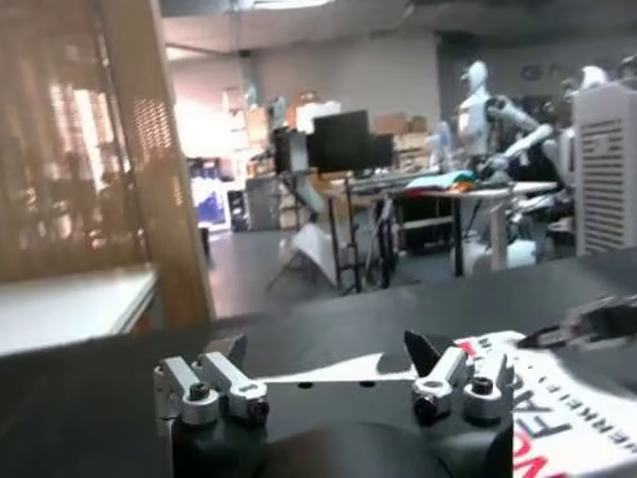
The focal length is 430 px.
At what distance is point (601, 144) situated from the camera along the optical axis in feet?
4.69

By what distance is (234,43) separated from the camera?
5.69 meters

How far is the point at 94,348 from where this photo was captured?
0.62 m

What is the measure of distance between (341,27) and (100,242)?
539.6 centimetres

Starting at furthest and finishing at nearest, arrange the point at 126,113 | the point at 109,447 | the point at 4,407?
the point at 126,113
the point at 4,407
the point at 109,447

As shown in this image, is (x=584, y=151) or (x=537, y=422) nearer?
(x=537, y=422)

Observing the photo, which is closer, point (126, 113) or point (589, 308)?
point (589, 308)

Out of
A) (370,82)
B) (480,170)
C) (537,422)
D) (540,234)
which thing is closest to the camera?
(537,422)

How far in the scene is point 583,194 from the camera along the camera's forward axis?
157.2 cm

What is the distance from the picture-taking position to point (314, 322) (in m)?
0.62

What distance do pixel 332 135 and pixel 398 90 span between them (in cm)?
410.5

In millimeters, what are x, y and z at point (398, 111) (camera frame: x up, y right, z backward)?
(1823, 1146, -6107)

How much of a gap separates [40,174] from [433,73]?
5804 millimetres

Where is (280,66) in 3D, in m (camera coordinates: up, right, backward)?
(2.375, -0.524, -5.882)

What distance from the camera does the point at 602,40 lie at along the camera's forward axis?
599.6cm

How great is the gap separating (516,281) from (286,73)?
227.55 inches

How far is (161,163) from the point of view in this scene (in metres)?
1.12

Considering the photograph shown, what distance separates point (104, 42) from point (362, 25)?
5292mm

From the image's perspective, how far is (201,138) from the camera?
6.10 metres

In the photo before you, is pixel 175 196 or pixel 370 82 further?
pixel 370 82

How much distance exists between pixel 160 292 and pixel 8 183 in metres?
0.57

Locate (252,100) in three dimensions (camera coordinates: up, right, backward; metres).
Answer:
(1.931, -0.929, -5.949)

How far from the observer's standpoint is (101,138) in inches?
50.48
